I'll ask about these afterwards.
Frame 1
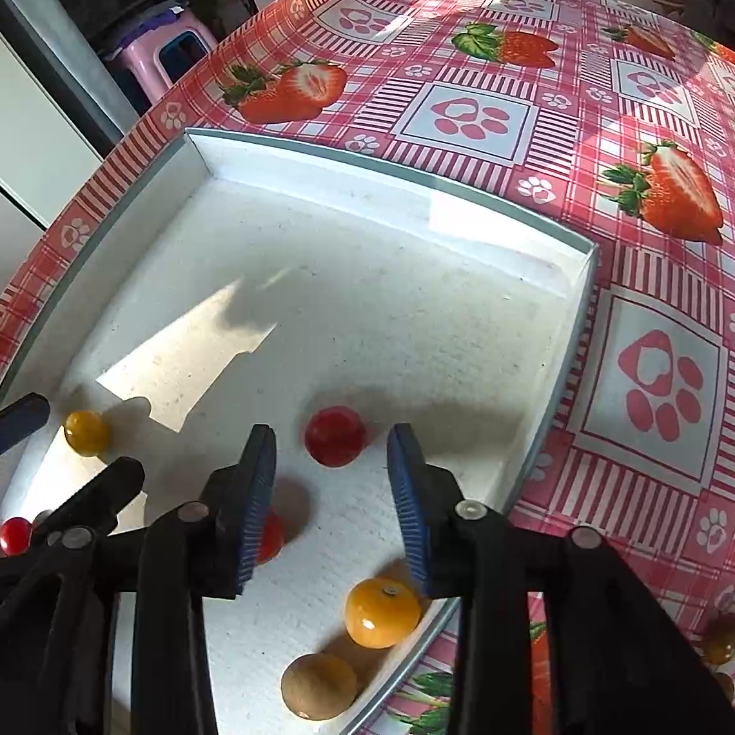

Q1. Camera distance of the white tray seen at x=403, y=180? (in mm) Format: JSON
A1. {"answer_mm": 145}

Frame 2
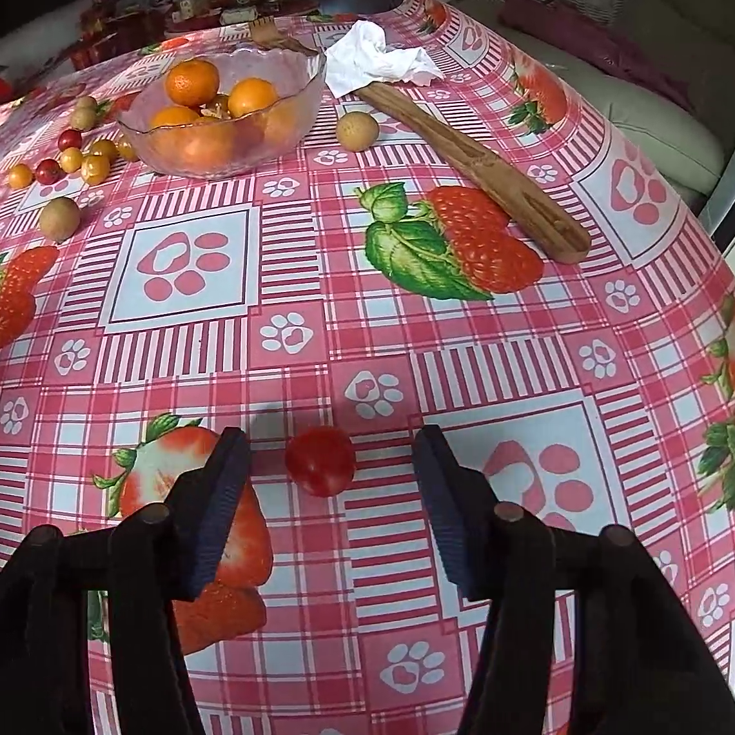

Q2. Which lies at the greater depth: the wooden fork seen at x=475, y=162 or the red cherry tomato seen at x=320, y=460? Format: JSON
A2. {"answer": "wooden fork"}

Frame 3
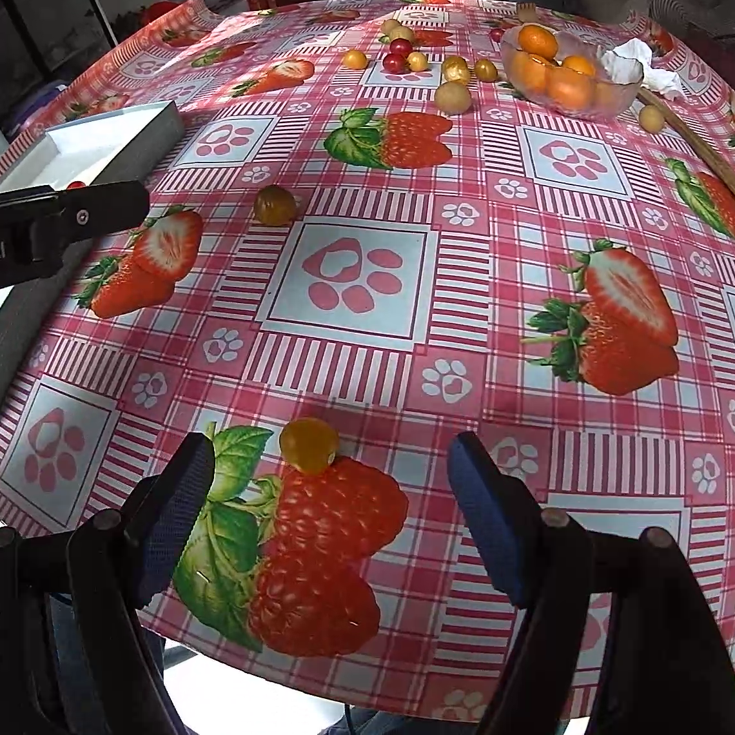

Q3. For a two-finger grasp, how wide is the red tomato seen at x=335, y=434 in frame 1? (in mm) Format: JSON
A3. {"answer_mm": 21}

